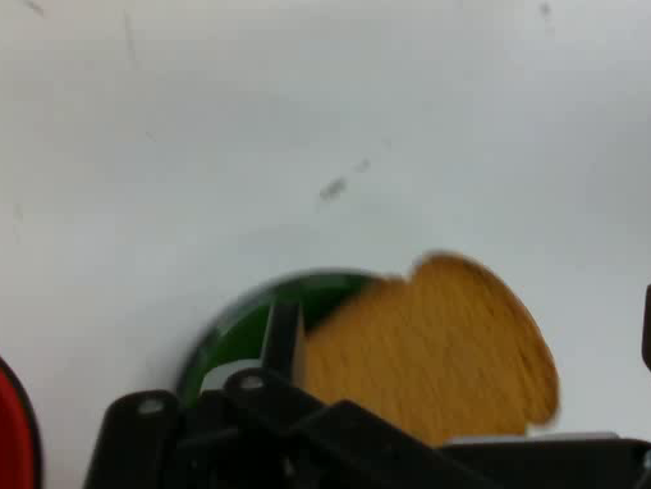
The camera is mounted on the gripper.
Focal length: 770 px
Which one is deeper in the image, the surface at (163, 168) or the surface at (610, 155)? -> The surface at (610, 155)
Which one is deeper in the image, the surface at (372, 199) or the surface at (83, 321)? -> The surface at (372, 199)
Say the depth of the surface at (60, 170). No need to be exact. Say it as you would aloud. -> Forty-two centimetres
